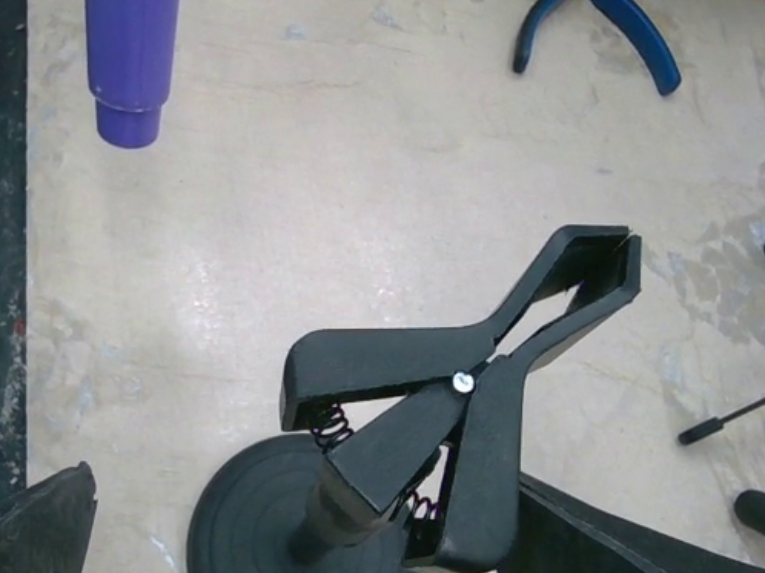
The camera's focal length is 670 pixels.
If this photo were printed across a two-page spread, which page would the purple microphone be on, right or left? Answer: left
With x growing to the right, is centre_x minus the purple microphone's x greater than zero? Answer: yes
